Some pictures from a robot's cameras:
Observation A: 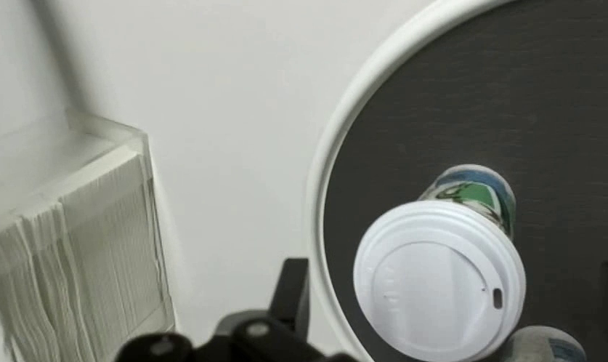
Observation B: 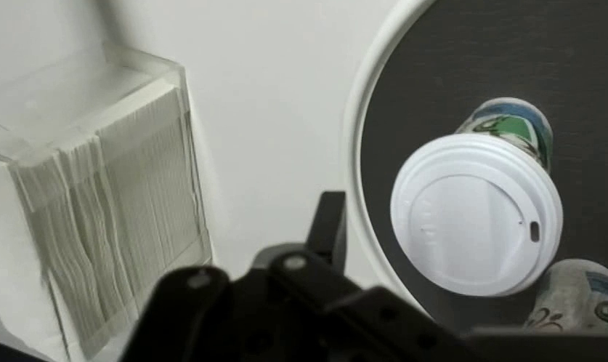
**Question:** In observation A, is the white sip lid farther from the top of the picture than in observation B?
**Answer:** yes

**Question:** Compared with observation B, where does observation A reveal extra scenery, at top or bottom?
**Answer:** top

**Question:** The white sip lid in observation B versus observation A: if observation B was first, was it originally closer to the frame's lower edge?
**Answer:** no

